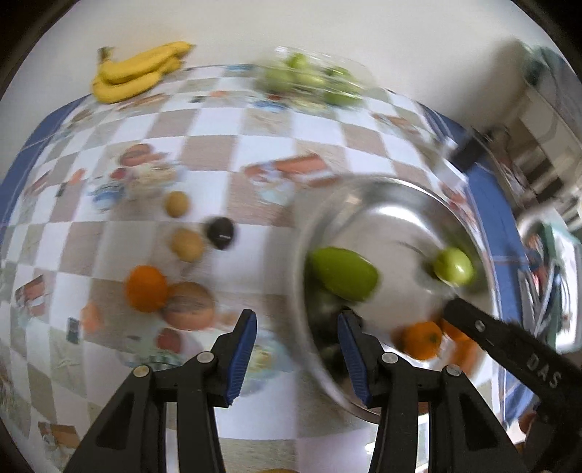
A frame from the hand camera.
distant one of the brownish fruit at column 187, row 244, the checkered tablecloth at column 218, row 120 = checkered tablecloth
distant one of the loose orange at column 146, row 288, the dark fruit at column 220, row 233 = dark fruit
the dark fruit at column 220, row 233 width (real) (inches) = 1.0
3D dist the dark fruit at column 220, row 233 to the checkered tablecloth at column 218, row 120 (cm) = 17.9
